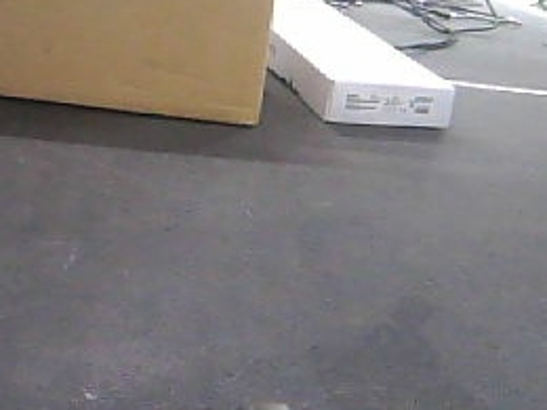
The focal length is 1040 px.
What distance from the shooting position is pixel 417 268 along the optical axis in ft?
2.340

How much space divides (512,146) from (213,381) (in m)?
0.642

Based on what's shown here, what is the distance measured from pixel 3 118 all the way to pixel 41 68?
7.6cm

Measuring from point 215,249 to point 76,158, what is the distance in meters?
0.206

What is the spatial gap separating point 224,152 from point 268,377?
408 millimetres

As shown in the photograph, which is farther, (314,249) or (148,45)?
(148,45)

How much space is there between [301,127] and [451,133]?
0.166 metres

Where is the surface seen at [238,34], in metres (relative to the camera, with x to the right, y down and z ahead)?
(-0.033, -0.161, 0.979)

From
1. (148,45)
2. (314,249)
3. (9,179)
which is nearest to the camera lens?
(314,249)

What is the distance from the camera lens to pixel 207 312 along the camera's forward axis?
60.0 centimetres

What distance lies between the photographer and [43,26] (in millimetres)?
963

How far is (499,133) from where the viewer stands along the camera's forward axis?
1.129 meters

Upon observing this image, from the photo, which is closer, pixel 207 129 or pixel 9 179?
pixel 9 179

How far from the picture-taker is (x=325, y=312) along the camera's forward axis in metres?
0.623

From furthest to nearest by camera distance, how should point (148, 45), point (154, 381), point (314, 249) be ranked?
point (148, 45), point (314, 249), point (154, 381)

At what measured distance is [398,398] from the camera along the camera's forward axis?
1.747 ft

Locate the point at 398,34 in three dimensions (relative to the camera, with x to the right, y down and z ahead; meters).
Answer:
(0.203, -0.278, 1.706)

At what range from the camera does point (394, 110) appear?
1.087m

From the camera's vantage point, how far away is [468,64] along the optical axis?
152.0cm

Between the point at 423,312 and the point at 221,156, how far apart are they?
0.321 metres

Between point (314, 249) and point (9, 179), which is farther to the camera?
point (9, 179)

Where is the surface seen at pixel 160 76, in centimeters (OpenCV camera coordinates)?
(-10.8, -12.3, 98.9)

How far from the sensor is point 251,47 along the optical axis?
984mm
